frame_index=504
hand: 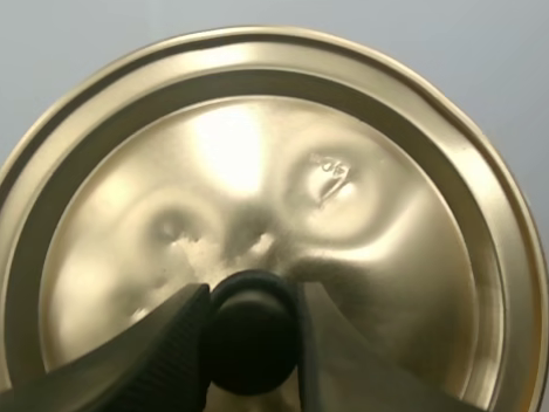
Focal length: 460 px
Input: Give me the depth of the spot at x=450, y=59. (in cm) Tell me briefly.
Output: Somewhere near 39.1 centimetres.
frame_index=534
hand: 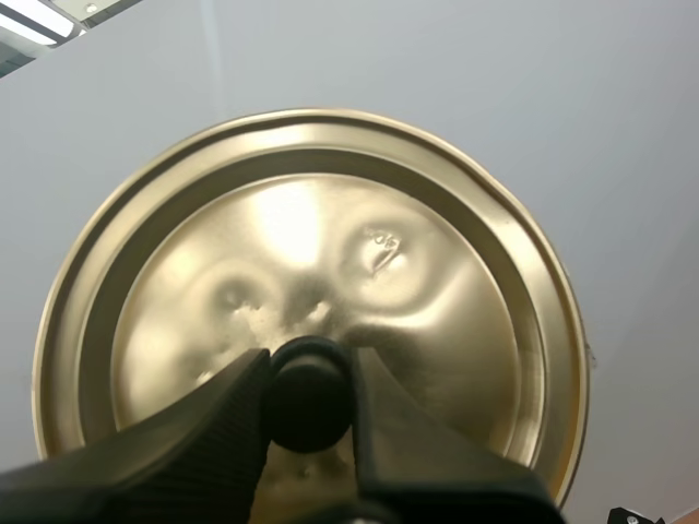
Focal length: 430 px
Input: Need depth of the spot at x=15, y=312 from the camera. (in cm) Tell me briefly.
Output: The camera is 42.5 centimetres from the spot at x=15, y=312.
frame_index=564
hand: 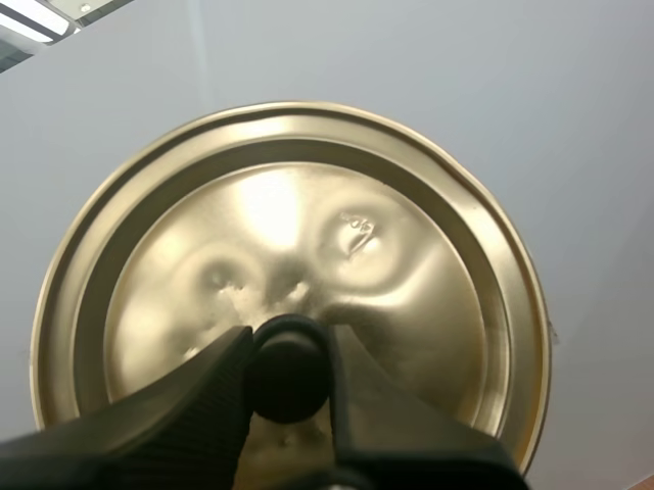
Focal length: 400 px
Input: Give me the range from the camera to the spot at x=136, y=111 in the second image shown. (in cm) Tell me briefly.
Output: It's 39.9 centimetres away.
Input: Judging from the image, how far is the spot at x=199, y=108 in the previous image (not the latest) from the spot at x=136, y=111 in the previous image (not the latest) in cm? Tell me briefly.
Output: Best guess: 6.0 centimetres.
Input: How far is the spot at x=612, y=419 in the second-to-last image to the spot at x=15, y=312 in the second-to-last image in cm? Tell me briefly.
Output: About 65.9 centimetres apart.
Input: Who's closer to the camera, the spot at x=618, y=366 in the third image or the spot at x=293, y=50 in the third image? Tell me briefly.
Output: The spot at x=293, y=50 in the third image is the nearer one.
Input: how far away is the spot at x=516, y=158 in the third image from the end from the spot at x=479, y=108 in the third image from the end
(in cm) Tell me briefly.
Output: I'd say 6.3 centimetres.
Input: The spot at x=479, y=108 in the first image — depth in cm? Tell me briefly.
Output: Around 39.8 centimetres.
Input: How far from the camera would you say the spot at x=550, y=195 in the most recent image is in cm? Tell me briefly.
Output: Approximately 41.8 centimetres.
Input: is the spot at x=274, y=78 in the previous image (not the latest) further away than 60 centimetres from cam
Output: no
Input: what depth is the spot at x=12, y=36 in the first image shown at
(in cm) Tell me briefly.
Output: Somewhere near 40.7 centimetres.
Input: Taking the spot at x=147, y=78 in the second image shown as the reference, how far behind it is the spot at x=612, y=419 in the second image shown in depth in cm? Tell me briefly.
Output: It's 9.7 centimetres farther away.
